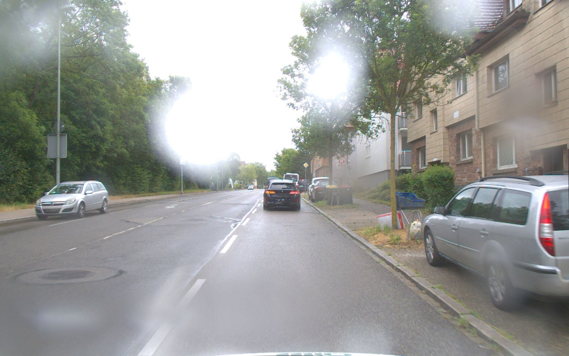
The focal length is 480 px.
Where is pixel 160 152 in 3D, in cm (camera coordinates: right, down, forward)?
(-1428, -234, 5303)

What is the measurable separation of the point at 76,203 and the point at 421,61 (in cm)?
1439

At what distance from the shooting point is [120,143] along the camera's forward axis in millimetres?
43555

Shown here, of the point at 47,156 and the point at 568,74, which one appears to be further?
the point at 47,156

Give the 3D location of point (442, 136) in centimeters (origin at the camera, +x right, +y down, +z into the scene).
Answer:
(734, -175, 2298)

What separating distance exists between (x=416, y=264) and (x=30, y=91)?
103ft

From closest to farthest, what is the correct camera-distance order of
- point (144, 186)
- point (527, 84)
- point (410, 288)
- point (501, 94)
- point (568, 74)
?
point (410, 288) < point (568, 74) < point (527, 84) < point (501, 94) < point (144, 186)

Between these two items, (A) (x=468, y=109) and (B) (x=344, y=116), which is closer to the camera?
(A) (x=468, y=109)

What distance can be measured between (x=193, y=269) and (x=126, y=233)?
6.12m

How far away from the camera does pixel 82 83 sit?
37639mm

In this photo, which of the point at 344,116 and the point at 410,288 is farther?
the point at 344,116

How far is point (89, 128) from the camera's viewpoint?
113 ft

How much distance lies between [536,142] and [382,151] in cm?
2132

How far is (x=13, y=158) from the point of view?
2660 centimetres

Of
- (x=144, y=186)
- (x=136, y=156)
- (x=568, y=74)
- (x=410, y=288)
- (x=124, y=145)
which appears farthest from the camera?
(x=144, y=186)

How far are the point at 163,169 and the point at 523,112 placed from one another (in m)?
46.9

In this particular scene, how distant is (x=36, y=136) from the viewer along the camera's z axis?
26.7 metres

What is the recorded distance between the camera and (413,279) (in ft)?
24.7

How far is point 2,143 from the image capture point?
27.2m

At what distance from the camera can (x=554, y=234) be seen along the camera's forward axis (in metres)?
4.89

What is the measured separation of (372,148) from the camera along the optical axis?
39856 mm

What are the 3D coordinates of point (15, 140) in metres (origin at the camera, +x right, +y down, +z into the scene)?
(-16.09, -1.94, 28.16)

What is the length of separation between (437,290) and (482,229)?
1.06 m
